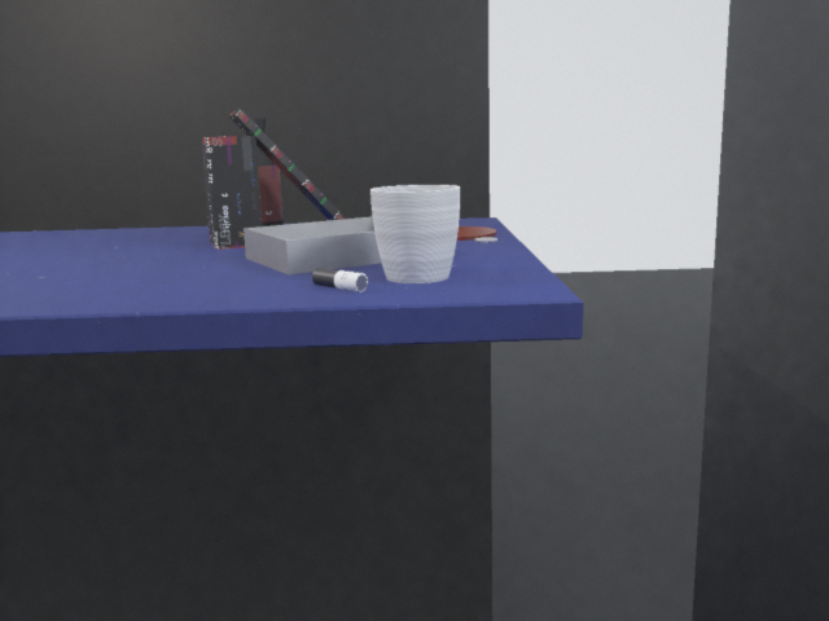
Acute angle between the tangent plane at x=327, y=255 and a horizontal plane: 90°
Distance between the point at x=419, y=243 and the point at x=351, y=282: 6.4 centimeters
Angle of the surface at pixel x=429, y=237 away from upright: 8°
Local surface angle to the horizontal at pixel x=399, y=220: 85°
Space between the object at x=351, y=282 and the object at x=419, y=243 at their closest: 3.3 centimeters
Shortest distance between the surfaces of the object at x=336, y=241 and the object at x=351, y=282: 5.9 centimeters
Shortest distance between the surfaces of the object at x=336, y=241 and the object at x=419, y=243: 5.0 centimeters
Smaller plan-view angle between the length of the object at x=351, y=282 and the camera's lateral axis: 40°
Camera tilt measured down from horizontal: 13°
